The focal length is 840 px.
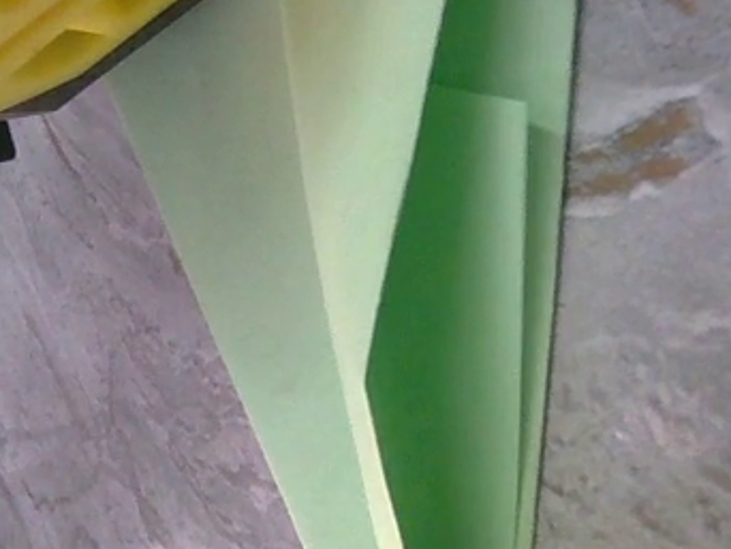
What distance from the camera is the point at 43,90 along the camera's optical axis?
108 mm

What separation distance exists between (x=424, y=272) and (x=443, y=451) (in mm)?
19

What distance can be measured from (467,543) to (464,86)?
0.046 meters

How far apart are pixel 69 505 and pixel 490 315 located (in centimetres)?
16.9

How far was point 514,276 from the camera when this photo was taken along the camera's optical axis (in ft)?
0.252

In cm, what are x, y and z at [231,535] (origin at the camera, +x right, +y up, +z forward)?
(-2.2, -4.4, 13.7)

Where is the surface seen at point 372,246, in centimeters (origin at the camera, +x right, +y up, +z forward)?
(0.1, 0.3, 9.2)

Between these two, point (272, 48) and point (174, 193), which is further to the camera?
point (174, 193)

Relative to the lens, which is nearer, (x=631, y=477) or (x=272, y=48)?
(x=631, y=477)

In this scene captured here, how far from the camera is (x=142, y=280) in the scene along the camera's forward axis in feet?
0.503

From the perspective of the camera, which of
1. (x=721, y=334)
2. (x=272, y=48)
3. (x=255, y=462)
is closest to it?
(x=721, y=334)

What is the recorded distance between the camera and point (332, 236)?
0.099 meters

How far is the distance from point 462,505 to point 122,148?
0.097m

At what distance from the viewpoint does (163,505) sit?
16.0 cm

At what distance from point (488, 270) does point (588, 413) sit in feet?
0.053

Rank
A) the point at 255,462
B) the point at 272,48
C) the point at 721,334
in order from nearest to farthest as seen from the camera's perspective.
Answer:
the point at 721,334
the point at 272,48
the point at 255,462

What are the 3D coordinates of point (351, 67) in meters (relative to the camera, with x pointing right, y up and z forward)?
(-0.001, 0.022, 0.091)

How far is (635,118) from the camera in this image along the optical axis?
67 millimetres

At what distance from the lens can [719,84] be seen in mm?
61

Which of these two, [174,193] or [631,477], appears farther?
[174,193]

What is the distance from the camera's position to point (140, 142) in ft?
0.474

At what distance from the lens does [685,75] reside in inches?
2.48

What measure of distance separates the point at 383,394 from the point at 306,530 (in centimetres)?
3.3
